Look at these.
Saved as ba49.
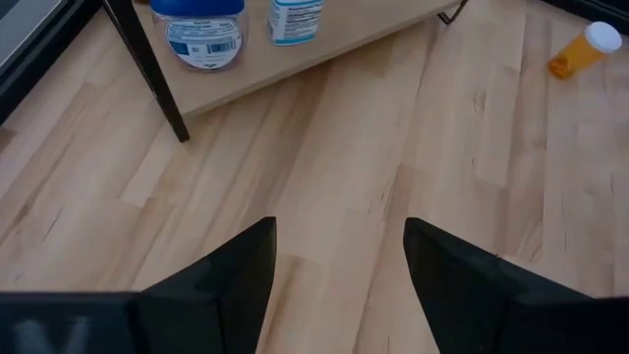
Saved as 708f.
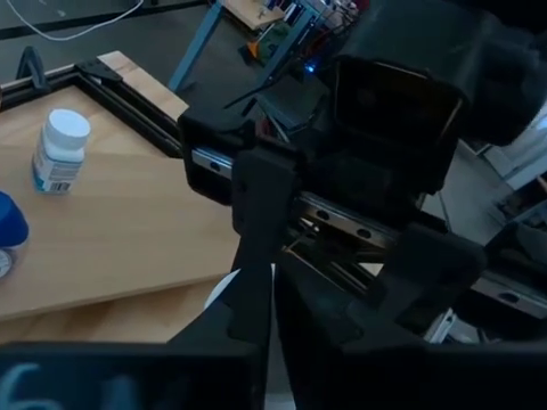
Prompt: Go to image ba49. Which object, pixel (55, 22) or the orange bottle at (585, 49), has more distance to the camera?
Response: orange bottle at (585, 49)

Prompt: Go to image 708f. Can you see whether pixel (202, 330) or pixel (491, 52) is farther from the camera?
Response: pixel (491, 52)

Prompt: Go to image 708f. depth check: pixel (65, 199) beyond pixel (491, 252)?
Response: Yes.

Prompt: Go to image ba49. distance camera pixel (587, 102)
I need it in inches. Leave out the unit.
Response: 17.7

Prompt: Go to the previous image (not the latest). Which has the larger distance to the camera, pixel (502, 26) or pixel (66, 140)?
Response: pixel (502, 26)

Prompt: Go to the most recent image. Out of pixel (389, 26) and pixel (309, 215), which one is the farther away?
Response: pixel (309, 215)

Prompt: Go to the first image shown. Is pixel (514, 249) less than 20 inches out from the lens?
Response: Yes.

